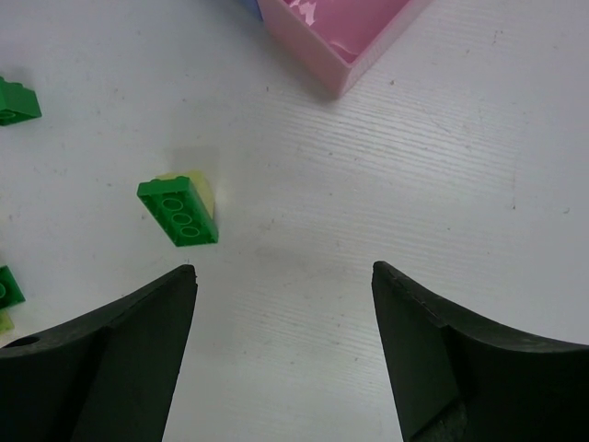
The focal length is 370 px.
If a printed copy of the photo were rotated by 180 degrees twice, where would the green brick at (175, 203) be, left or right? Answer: Left.
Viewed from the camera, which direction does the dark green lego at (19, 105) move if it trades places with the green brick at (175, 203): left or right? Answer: Right.
